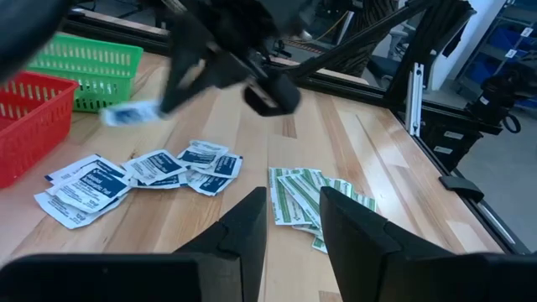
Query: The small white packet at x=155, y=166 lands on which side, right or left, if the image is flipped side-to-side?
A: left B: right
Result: B
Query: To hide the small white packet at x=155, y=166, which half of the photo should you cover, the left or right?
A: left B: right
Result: A
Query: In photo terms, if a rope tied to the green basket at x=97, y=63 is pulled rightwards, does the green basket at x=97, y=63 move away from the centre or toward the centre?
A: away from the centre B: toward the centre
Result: B
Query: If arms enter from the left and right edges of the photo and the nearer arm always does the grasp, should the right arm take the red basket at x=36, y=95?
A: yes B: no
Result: B
